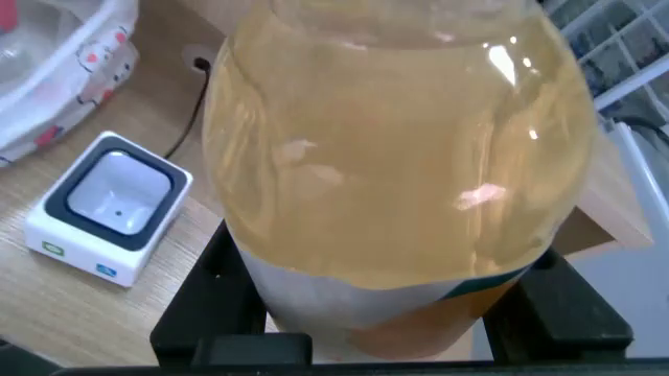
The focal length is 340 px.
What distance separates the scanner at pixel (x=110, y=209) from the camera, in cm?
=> 30.4
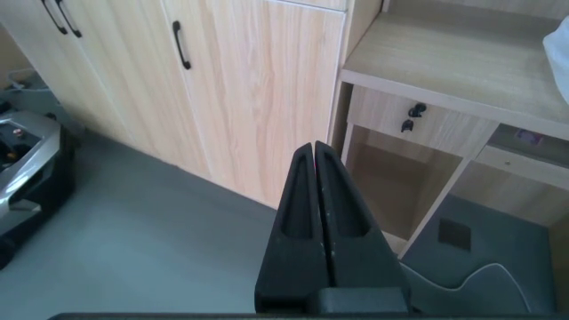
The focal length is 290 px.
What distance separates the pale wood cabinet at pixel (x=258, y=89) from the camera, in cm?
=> 69.8
